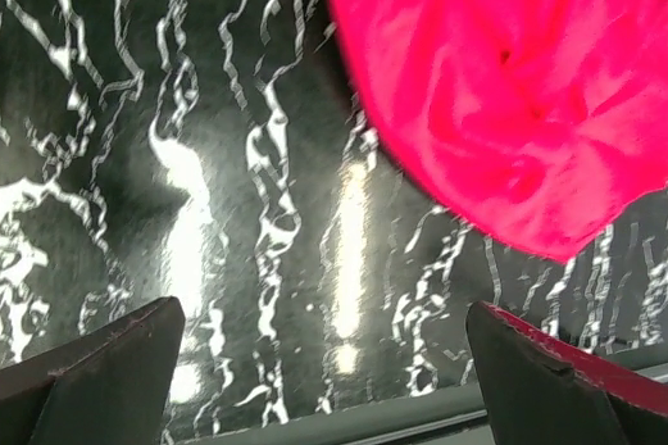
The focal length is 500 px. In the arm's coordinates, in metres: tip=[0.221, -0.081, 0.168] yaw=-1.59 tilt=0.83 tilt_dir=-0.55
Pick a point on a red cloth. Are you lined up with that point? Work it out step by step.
Red cloth: at (525, 80)
Going straight down, the gripper lands at: (192, 236)
Gap right in the image ~ 0.223 m
Gap up in the image ~ 0.100 m
Image right, in the arm's axes = (cos(yaw), sin(yaw)) = (cos(-1.59), sin(-1.59)) = (-0.019, -1.000)
Image up, in the arm's axes = (-sin(yaw), cos(yaw)) = (1.000, -0.019)
Move = gap right * image right + gap up * image up = 0.223 * (-0.019, -1.000) + 0.100 * (1.000, -0.019) = (0.096, -0.225) m
Goal = tip + move = (0.221, -0.081) + (0.096, -0.225) = (0.317, -0.306) m
Length of the move = sqrt(0.096**2 + (-0.225)**2) = 0.245 m
Lined up (within 0.02 m)? 0.245 >= 0.02, so no
